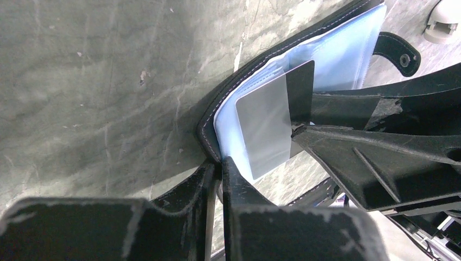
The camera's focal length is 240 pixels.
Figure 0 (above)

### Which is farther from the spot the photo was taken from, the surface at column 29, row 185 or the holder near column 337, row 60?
the holder near column 337, row 60

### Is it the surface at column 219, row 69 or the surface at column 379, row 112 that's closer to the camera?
the surface at column 219, row 69

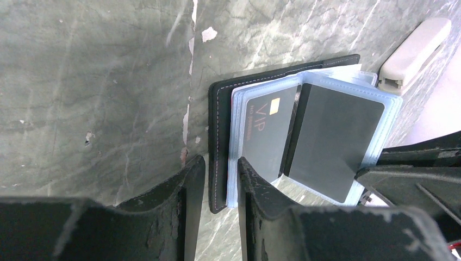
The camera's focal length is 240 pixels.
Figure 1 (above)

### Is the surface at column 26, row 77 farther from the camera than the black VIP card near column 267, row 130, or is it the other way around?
the black VIP card near column 267, row 130

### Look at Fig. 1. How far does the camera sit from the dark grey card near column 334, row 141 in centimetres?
17.2 cm

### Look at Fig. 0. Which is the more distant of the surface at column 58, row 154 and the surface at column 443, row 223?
the surface at column 443, row 223

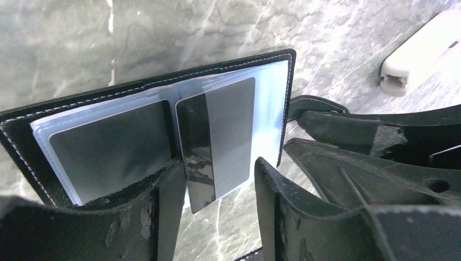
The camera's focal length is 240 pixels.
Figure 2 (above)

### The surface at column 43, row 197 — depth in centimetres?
10.8 cm

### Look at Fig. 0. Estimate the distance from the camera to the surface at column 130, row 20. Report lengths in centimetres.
8.0 cm

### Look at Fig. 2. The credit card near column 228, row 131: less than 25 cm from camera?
yes

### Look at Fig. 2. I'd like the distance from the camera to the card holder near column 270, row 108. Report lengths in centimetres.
16.2 cm

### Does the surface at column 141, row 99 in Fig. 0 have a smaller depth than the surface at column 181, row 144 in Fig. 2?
yes

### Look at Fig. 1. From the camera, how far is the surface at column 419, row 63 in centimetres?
25.5 cm

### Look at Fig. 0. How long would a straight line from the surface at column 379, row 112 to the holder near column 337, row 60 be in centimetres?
4.5 cm

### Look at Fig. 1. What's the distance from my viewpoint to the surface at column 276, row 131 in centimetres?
17.1 cm

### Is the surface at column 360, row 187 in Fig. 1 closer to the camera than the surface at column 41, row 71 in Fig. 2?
no

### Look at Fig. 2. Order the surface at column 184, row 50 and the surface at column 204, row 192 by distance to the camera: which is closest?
the surface at column 184, row 50

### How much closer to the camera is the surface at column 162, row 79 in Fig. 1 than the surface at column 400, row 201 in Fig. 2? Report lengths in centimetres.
2.0 cm

